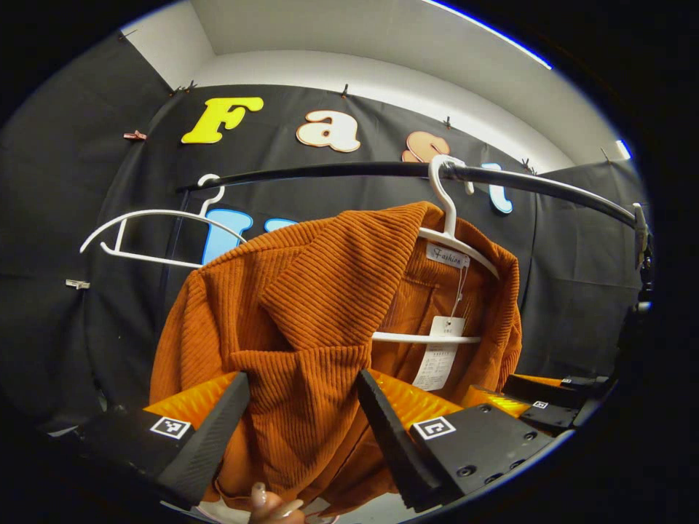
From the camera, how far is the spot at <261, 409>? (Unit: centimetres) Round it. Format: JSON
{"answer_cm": 13}
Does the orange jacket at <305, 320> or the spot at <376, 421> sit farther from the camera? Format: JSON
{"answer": "orange jacket at <305, 320>"}
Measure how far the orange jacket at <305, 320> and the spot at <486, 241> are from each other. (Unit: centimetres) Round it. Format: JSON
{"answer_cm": 19}
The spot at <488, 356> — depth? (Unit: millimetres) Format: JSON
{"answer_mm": 190}
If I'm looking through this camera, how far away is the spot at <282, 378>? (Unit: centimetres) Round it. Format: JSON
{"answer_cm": 13}
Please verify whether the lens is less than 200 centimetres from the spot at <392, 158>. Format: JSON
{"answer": true}
